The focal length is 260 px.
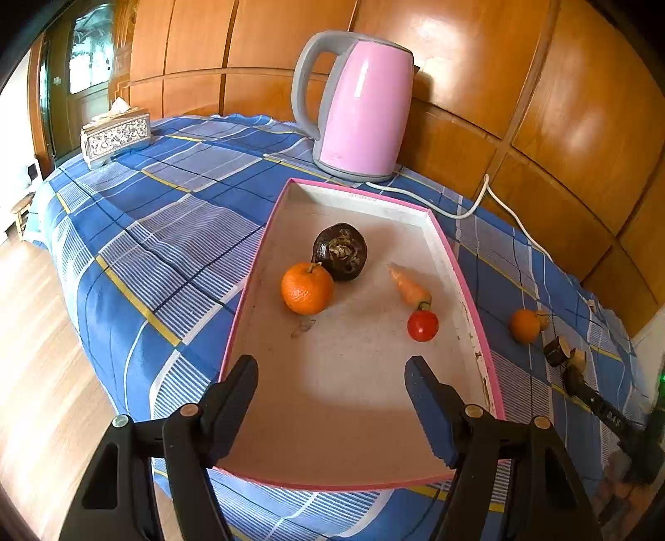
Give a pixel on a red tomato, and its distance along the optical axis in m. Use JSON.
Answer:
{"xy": [423, 326], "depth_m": 0.187}

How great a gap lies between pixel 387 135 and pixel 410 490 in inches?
16.83

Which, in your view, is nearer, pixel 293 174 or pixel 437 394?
pixel 437 394

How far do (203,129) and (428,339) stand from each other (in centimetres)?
66.6

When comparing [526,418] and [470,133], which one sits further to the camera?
[470,133]

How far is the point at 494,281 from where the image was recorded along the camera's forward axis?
0.299 metres

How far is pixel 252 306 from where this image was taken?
0.184 metres

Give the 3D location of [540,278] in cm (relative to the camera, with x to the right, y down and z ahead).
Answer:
(38.7, -2.2, 35.4)

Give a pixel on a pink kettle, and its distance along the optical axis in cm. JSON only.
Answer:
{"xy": [362, 108], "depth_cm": 29.8}

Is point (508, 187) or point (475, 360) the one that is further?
point (508, 187)

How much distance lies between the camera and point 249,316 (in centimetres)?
18.1

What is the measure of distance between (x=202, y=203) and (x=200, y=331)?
18.7 cm

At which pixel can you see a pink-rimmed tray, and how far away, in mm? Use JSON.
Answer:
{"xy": [470, 300], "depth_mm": 210}

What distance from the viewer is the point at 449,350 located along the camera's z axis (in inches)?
7.90

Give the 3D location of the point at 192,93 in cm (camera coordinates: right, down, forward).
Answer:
(-46.6, -66.7, 57.6)

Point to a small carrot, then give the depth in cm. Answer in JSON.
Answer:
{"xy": [410, 287], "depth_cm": 22.0}

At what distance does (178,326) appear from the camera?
0.168m

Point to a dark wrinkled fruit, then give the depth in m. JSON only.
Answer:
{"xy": [341, 251], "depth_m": 0.205}

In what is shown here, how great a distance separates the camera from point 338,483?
0.396 ft

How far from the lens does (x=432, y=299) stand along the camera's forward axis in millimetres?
238

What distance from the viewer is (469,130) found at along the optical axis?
39.0cm

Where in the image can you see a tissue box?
(115,135)

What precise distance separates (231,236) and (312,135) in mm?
231
